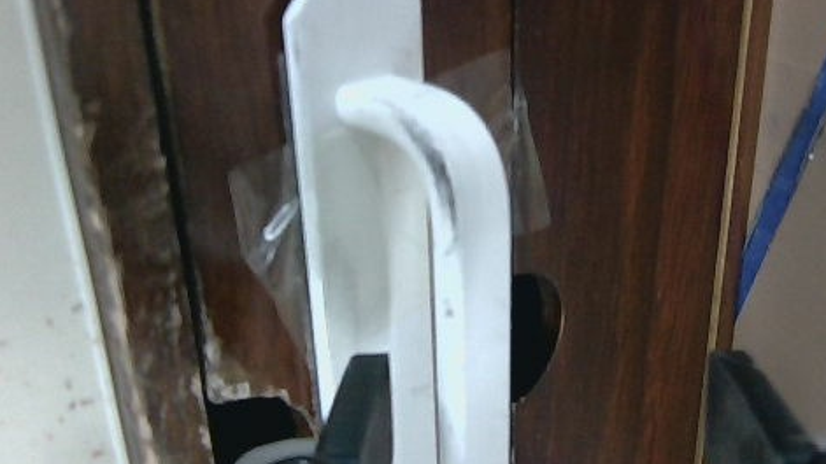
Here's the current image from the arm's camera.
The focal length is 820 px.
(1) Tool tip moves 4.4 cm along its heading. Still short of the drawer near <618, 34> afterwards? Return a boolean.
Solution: True
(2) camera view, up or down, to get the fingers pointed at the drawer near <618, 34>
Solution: up
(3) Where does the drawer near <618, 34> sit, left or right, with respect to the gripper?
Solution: right
